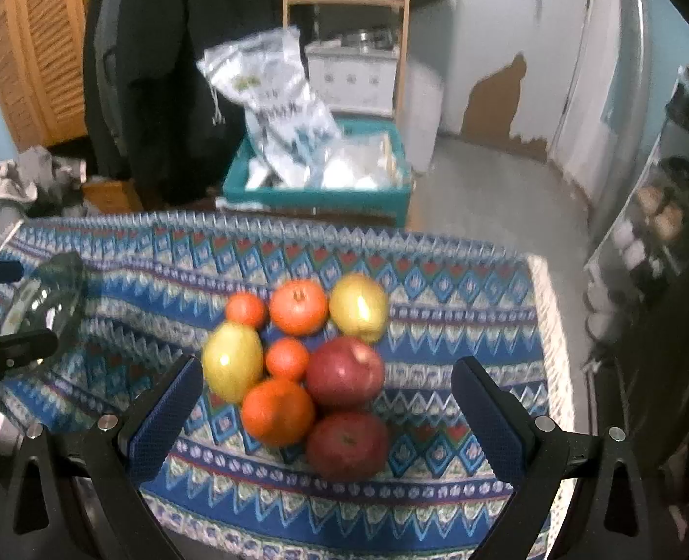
Question: I'd like the distance from the camera to the small tangerine at pixel (286, 358). Give it in centimeters.
Answer: approx. 27.9 cm

Question: Depth reading at the yellow-green pear at pixel (233, 362) in centimeters?
Answer: approx. 25.4 cm

Question: Is the teal crate at pixel (317, 198) further away from the camera than the dark red apple at pixel (347, 445)? Write 1 for yes and 0 for no.
Answer: 1

Question: Check which of the point at (530, 422) and the blue patterned cloth at pixel (439, 491) is farther from the camera.
Answer: the blue patterned cloth at pixel (439, 491)

Question: From where this photo was taken, how far away is the point at (305, 182) in centimeters?
Answer: approx. 55.8 cm

Question: What's the depth of the large orange at pixel (276, 412) in this frame in centimeters?
Answer: approx. 22.8 cm

Question: In this picture, how far from the camera is the point at (438, 429) in centimeters?
Answer: approx. 26.8 cm

